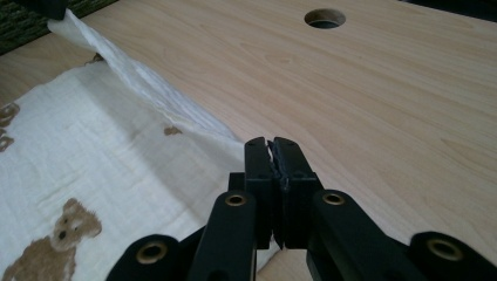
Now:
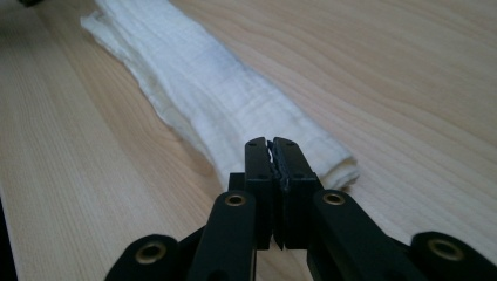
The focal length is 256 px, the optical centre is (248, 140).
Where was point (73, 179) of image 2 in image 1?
out of view
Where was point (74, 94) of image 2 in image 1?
out of view
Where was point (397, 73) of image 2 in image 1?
hidden
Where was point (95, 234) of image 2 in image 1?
out of view
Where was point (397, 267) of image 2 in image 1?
on the gripper
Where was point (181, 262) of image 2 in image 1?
on the gripper
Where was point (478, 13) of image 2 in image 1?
[330, 135]
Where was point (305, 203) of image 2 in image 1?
on the gripper
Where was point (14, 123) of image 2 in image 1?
out of view
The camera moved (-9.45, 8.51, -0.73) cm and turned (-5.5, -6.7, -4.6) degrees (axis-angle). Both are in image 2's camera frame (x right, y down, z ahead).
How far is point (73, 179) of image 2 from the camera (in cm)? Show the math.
Same point in image 1: out of view, so can't triangulate
Estimated depth ≈ 17.0 cm
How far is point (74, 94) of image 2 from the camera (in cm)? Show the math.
Same point in image 1: out of view, so can't triangulate
Estimated depth ≈ 21.9 cm
